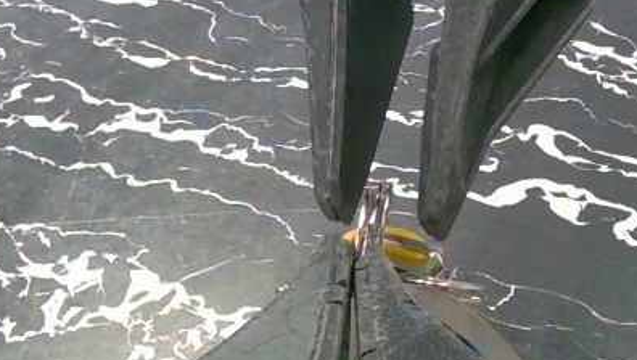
<question>How far does the camera sit from the spot at pixel (20,2)? Answer in a sentence.</question>
<answer>Looking through the camera, the spot at pixel (20,2) is about 49.7 centimeters away.</answer>
<question>I'm trying to tell which is farther from the camera, the spot at pixel (200,97) or the spot at pixel (8,225). Answer in a sentence.</question>
<answer>Looking at the spot at pixel (200,97) and the spot at pixel (8,225), the one further back is the spot at pixel (200,97).</answer>
<question>how far away is the spot at pixel (164,130) from the camera in this shot
Answer in a sentence.</question>
<answer>The picture puts the spot at pixel (164,130) at a depth of 38.5 centimeters.</answer>
<question>Is the camera closer to the spot at pixel (612,10) than to the spot at pixel (298,243)? True or false?</question>
<answer>false</answer>
<question>What is the depth value of the spot at pixel (623,21)? Answer in a sentence.</question>
<answer>In camera coordinates, the spot at pixel (623,21) has a depth of 42.2 centimeters.</answer>
